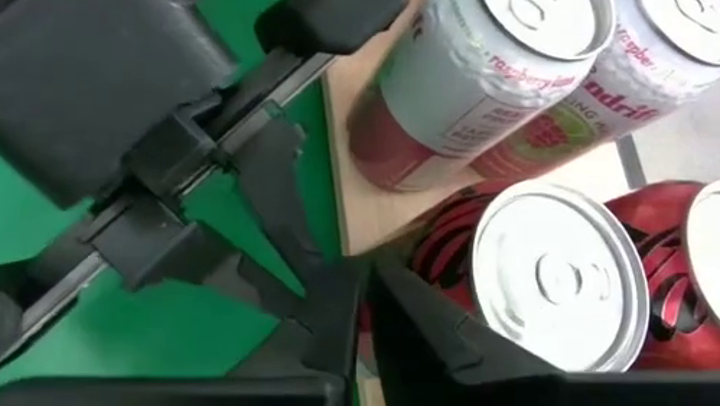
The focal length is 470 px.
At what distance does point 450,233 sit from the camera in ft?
0.470

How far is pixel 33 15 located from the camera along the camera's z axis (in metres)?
0.074

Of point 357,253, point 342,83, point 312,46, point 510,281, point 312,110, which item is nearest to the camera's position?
point 510,281

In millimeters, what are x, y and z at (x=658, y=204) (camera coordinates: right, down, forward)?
(96, 0, 157)

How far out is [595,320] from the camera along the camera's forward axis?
4.84 inches

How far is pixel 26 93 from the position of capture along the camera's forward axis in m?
0.075

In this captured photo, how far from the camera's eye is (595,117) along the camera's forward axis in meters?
0.202

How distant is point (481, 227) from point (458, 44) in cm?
6.4

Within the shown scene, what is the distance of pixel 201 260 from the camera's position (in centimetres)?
13.9

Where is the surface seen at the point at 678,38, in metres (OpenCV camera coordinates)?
(0.114, -0.059, 0.174)

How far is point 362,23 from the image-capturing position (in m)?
0.145

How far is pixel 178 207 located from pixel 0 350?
0.195ft

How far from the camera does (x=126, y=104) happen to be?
8.3 centimetres

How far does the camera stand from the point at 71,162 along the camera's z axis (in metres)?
0.080

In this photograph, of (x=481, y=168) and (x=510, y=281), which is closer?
(x=510, y=281)

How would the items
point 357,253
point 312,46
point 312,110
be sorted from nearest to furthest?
point 312,46 < point 357,253 < point 312,110

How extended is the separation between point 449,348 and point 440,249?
0.258 ft

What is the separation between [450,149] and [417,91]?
3.2 centimetres

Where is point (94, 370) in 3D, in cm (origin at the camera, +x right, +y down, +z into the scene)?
(-13.0, 8.2, 22.0)

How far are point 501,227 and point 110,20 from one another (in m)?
0.103

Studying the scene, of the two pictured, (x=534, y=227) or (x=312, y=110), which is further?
(x=312, y=110)

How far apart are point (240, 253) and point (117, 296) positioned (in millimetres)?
125

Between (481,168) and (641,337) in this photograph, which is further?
(481,168)
